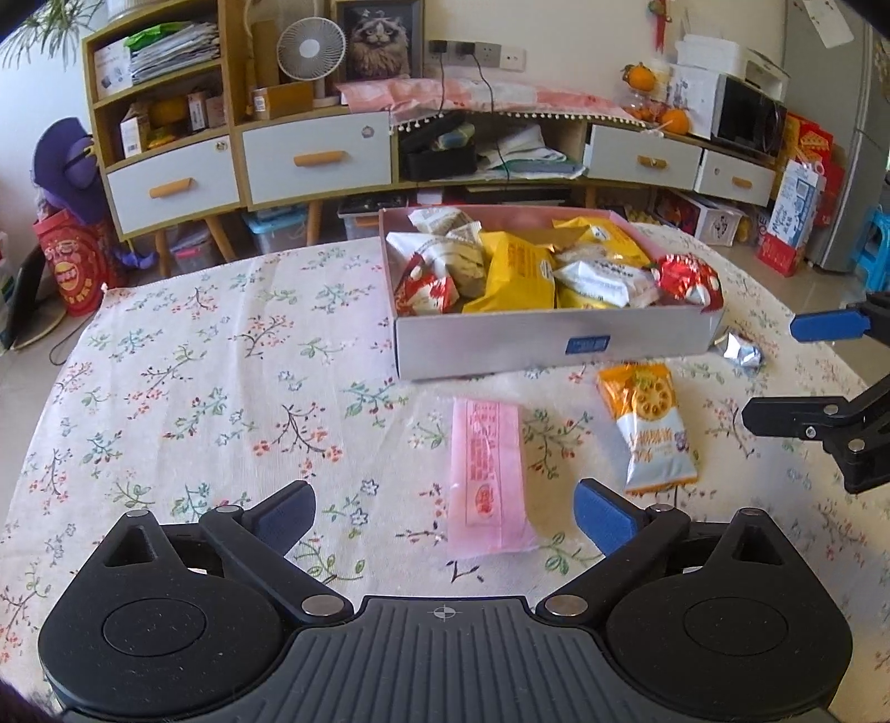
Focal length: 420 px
Prompt: I'd like the distance from the camera to the box. No need to be exact.
Response: 0.26 meters

Prompt: Width across the pink wafer packet at <490, 473>, please. No need to be exact.
Response: 0.03 meters

Prompt: depth of the biscuit packet at <648, 423>
No need to be exact.
Response: 0.20 meters

Prompt: So how far away from us is the table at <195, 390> in this picture? No need to be exact.
Response: 0.26 meters

Prompt: Which of the two, the small foil wrapper or the pink wafer packet at <490, 473>, is further from the camera?
Response: the small foil wrapper

